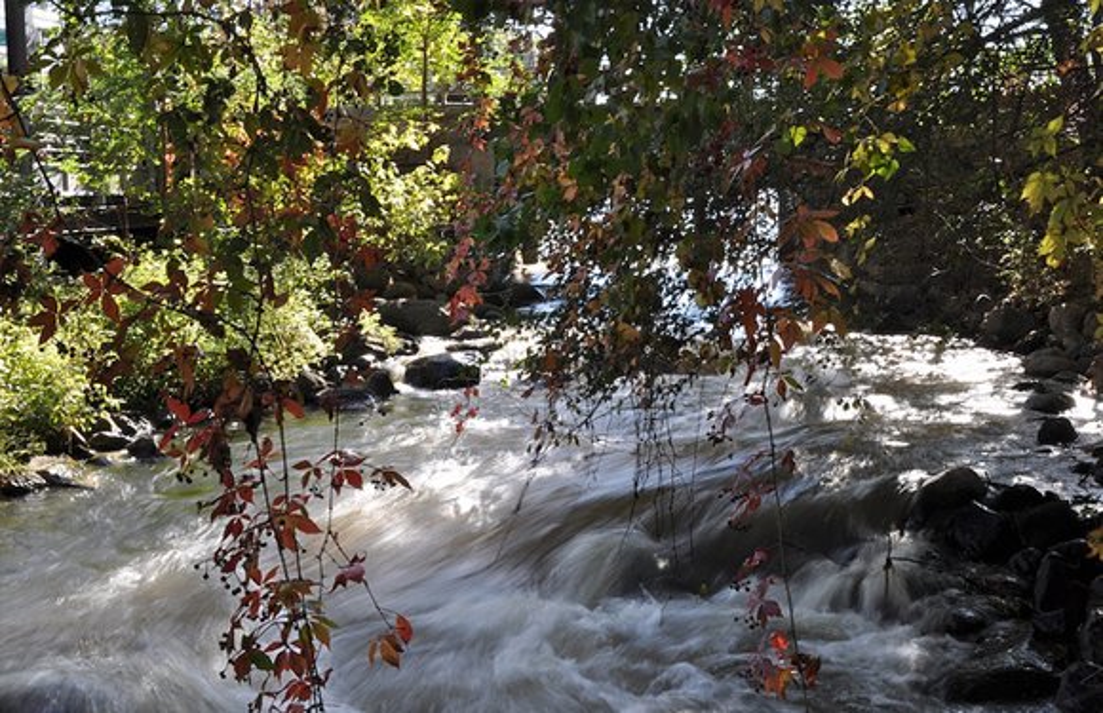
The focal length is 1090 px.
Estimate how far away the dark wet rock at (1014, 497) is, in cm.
655.9
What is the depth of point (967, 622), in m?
5.418
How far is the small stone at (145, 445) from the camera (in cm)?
985.9
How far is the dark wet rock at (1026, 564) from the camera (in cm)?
588.7
